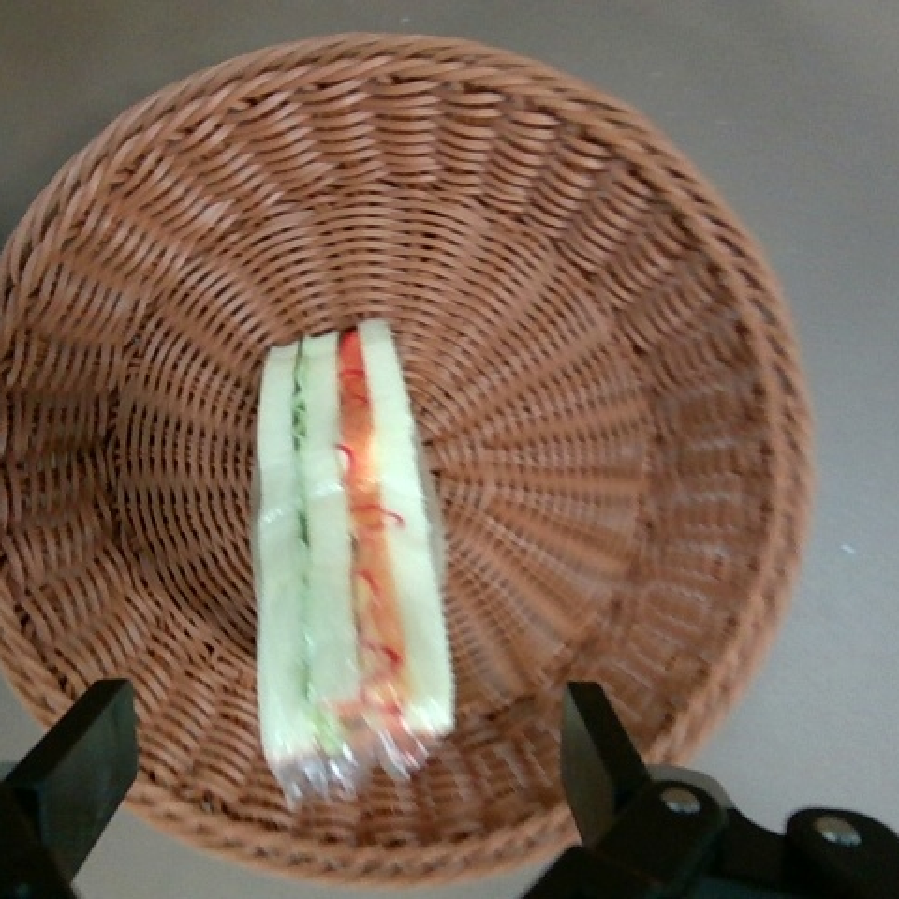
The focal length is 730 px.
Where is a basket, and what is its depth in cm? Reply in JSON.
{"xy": [648, 339], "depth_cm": 27.8}
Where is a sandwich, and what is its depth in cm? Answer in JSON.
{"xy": [354, 564], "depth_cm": 20.3}
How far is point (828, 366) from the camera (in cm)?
30.5
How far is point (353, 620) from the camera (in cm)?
19.2
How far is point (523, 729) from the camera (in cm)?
28.7
